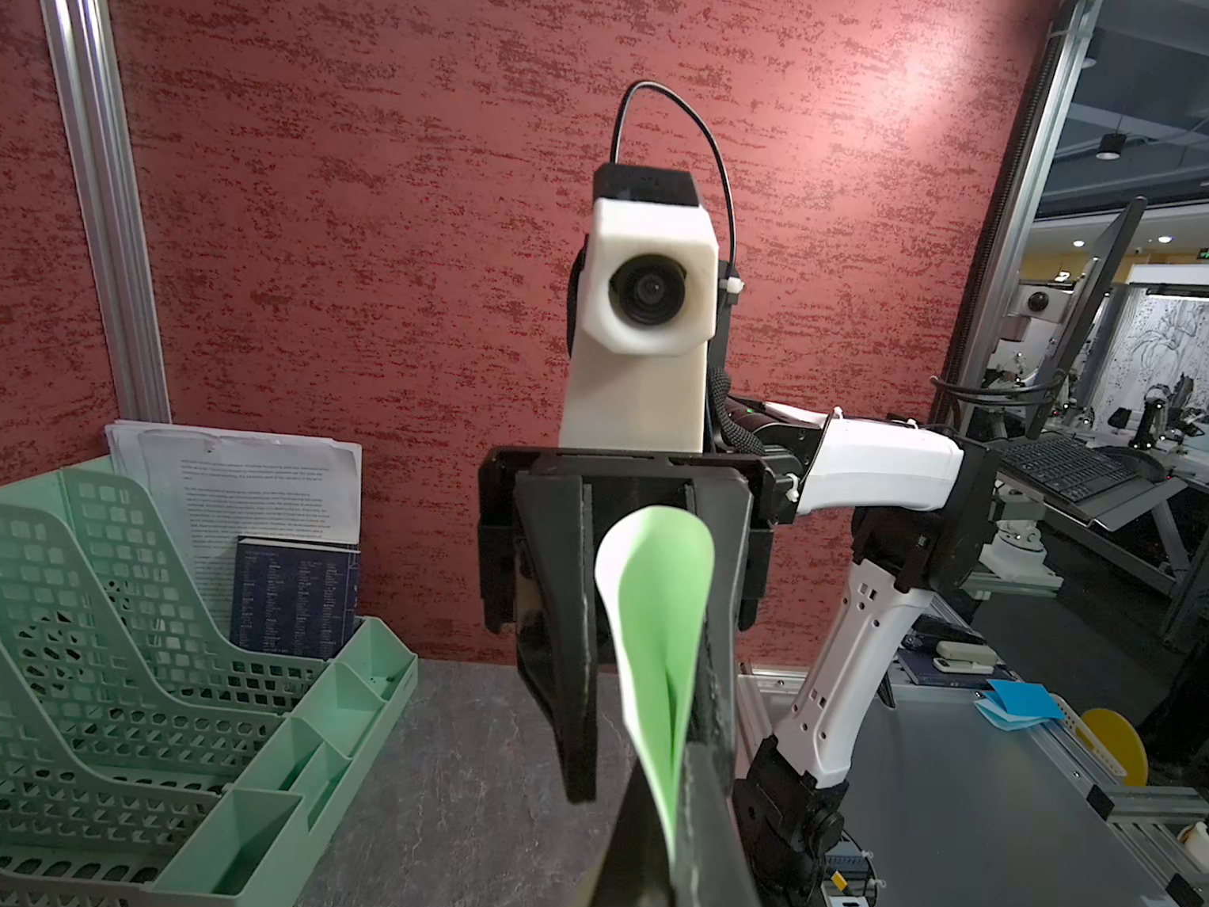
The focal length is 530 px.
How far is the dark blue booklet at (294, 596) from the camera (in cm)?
60.4
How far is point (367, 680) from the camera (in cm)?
69.2
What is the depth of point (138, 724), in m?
0.555
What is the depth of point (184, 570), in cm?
57.1
